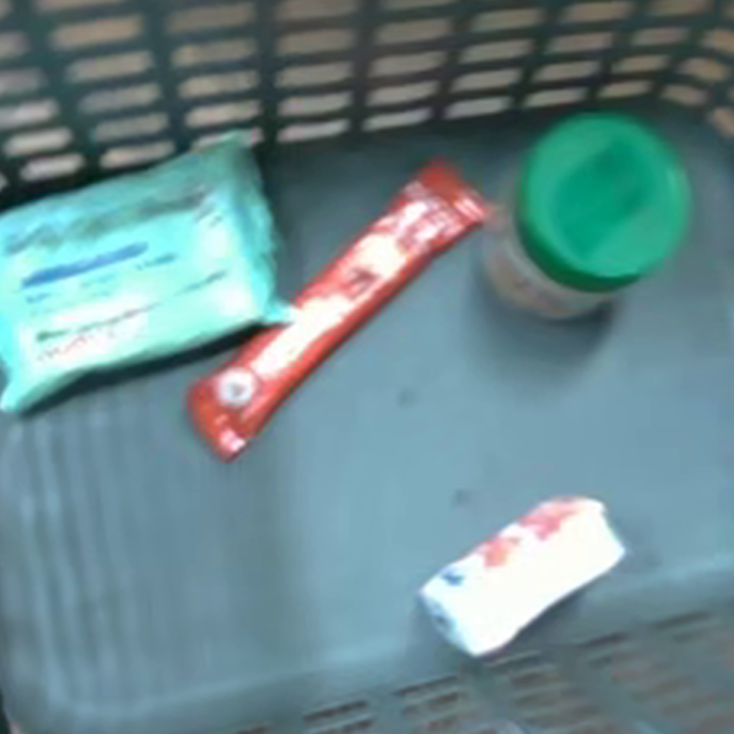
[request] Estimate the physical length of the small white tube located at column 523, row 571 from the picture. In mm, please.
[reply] 77mm
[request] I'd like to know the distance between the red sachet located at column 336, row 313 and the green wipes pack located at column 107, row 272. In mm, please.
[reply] 91mm
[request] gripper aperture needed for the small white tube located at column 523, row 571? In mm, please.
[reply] 37mm
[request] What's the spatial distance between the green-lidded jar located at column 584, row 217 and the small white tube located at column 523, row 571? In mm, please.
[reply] 135mm
